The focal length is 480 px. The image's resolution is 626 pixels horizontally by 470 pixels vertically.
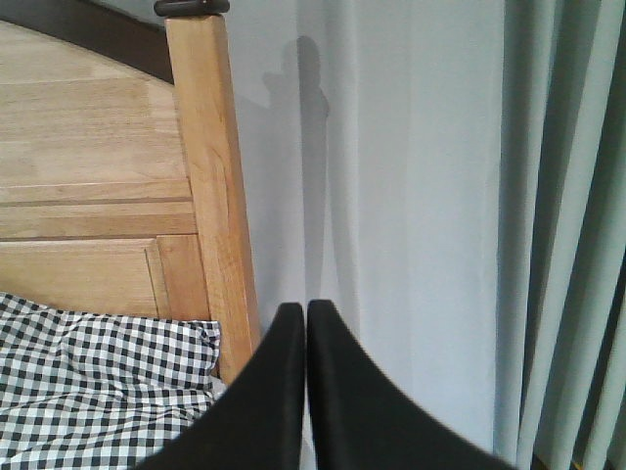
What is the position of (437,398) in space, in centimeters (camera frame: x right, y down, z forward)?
(22.9, 31.4, 83.0)

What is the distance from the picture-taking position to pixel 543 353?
911 millimetres

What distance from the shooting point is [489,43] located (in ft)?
2.228

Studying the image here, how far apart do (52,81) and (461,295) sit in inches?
26.33

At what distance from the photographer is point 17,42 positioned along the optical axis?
619 millimetres

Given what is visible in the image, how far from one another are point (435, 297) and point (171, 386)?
42.8cm

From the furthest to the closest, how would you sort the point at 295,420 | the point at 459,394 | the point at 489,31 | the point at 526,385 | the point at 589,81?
1. the point at 526,385
2. the point at 459,394
3. the point at 589,81
4. the point at 489,31
5. the point at 295,420

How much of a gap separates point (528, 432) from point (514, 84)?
0.691 metres

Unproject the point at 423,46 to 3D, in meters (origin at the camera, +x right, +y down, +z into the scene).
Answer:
(0.170, -0.236, 0.691)

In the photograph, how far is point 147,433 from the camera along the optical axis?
1.941ft

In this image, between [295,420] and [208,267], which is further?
[208,267]

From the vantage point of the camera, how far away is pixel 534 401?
3.135 ft

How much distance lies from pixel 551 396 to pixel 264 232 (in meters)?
0.700

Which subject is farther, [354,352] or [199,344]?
[199,344]

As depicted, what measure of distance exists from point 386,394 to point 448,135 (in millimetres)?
693

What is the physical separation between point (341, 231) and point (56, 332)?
443 millimetres

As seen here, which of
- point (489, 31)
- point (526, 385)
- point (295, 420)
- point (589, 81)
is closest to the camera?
point (295, 420)

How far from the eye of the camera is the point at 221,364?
74.8cm

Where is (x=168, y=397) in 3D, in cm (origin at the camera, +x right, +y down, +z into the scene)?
(-18.4, 25.2, 67.1)

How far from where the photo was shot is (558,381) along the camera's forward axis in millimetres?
987

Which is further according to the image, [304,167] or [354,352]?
[304,167]

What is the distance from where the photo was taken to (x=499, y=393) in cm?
95.6

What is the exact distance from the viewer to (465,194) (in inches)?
29.23
